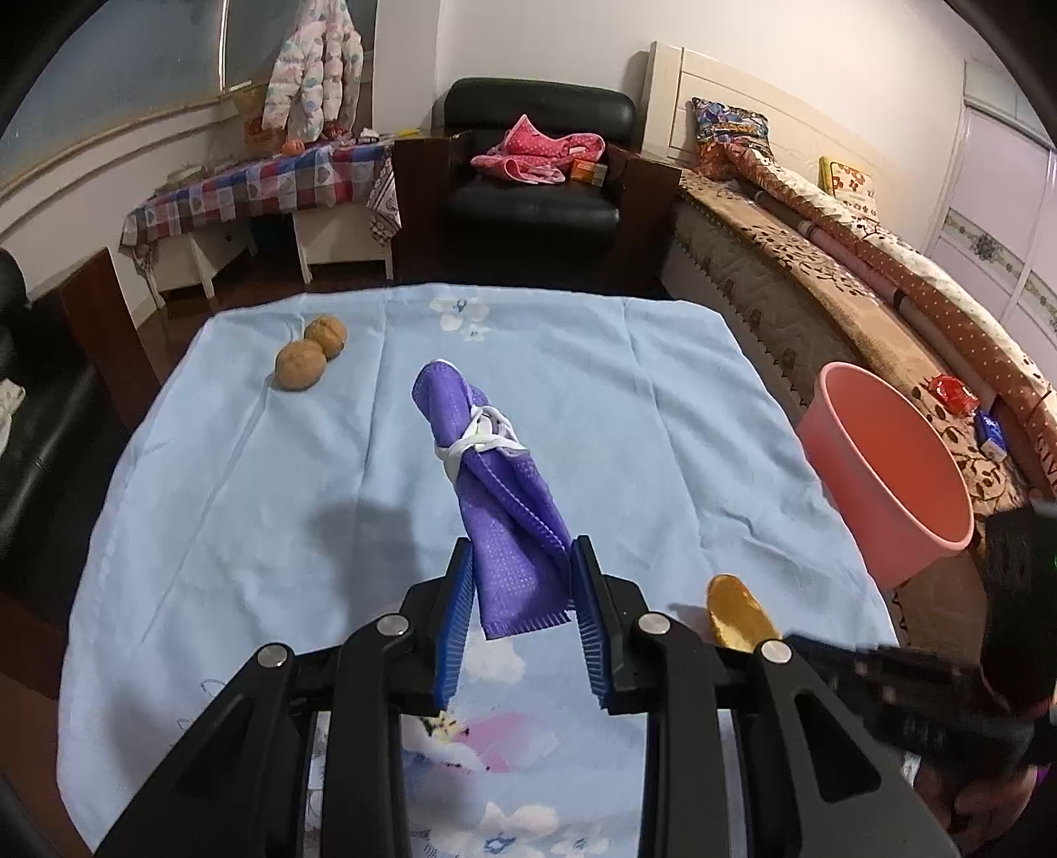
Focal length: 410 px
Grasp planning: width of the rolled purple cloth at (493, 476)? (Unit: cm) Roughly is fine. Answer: Around 3 centimeters, I'd say.
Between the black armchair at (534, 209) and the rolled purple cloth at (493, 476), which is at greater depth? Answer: It's the black armchair.
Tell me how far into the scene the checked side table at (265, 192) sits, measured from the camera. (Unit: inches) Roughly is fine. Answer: I'd say 39 inches.
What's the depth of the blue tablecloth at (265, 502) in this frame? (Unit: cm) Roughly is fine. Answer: I'd estimate 20 centimeters.
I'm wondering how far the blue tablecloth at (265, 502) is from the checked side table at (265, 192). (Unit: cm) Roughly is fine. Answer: About 144 centimeters, straight-line.
